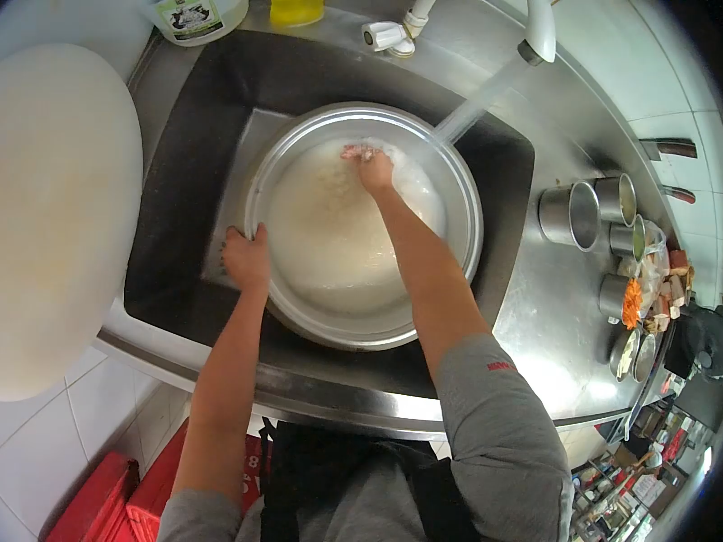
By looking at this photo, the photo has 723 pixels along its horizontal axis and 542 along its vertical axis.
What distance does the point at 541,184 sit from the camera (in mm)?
422

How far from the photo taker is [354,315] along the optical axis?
60.8 cm

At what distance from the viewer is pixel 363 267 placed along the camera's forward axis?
595 millimetres

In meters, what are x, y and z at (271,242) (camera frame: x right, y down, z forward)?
(-0.179, -0.057, 0.535)

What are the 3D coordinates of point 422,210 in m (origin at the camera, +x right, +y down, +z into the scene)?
(0.137, -0.134, 0.595)

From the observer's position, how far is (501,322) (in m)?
0.44

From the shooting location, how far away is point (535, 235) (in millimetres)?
435

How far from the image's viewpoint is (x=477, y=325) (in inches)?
11.23

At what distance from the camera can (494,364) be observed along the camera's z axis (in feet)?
0.73

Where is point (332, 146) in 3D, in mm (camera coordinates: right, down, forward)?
(-55, -255, 529)

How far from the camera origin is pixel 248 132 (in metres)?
0.63

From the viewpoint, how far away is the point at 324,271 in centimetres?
57.3
